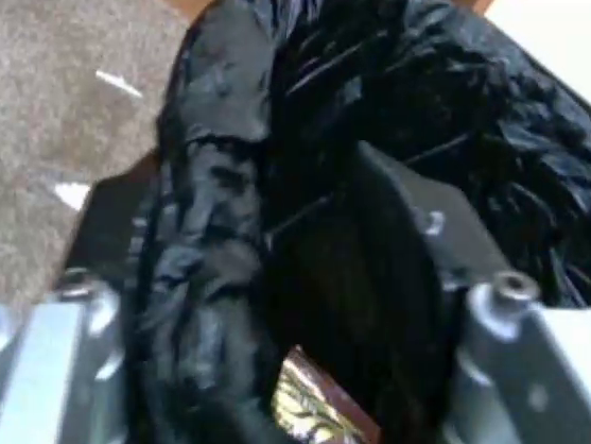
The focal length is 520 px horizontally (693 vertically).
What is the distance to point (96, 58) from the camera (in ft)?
1.56

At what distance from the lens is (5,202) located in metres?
0.37

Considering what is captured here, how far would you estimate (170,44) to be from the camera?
540 mm

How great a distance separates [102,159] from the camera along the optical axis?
431 millimetres

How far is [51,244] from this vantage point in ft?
1.23

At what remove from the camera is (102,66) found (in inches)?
18.73

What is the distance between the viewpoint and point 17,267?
0.35 m
